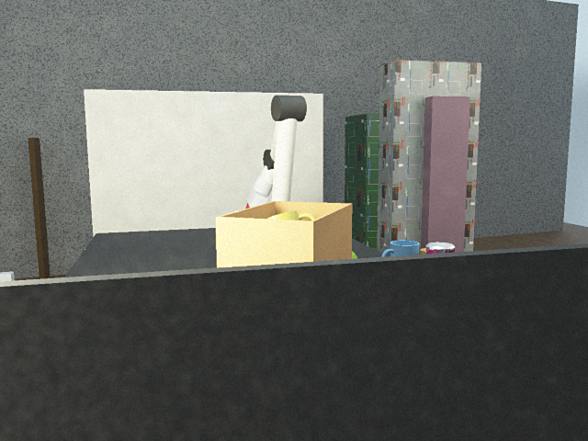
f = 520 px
### Which is at less depth: the spot at x=430, y=199 or the spot at x=344, y=250? Tell me briefly.
The spot at x=344, y=250.

### Which object has the greater depth, the spot at x=286, y=124 or the spot at x=435, y=401? Tell me briefly.
It's the spot at x=286, y=124.

### The spot at x=405, y=253 is further than the spot at x=285, y=249 by how much? Tell me briefly.
Around 0.4 metres, I think.

### Give me the range from the camera to the spot at x=425, y=84. Tell me briefly.
It's about 2.4 metres away.

